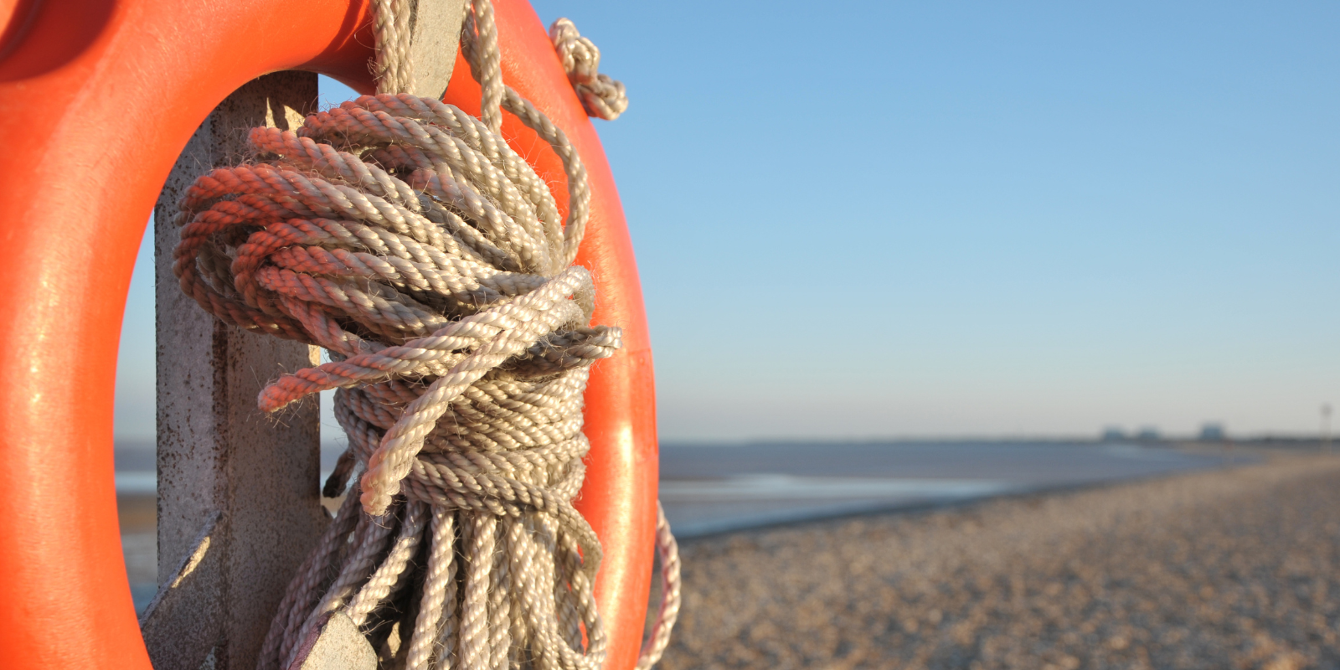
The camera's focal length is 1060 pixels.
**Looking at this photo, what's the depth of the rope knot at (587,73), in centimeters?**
56.0 centimeters or so.

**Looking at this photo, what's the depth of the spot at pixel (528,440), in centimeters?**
52.8 centimeters or so.

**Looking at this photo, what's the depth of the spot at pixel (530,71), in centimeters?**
55.0 centimeters or so.

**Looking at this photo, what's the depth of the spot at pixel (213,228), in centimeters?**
52.1 centimeters or so.

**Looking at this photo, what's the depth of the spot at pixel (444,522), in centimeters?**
52.9 centimeters or so.

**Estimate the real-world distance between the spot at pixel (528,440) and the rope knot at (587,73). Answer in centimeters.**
Around 19.6 centimeters, point to point.

